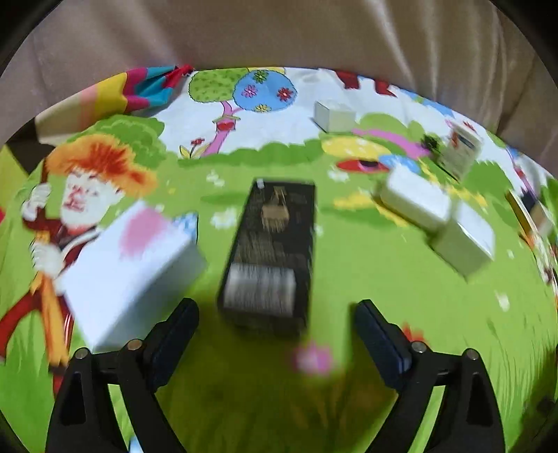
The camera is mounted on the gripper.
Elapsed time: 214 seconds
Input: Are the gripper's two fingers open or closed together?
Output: The gripper's fingers are open.
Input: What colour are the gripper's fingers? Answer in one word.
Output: Black
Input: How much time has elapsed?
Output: The elapsed time is 214 seconds.
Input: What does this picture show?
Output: A dark box stands between two black gripper fingers on a colourful cartoon-patterned cloth, with several white boxes scattered around it.
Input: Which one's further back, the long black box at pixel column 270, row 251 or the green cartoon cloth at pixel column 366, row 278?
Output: The green cartoon cloth is more distant.
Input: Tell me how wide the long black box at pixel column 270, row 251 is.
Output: The long black box at pixel column 270, row 251: about 0.037 m.
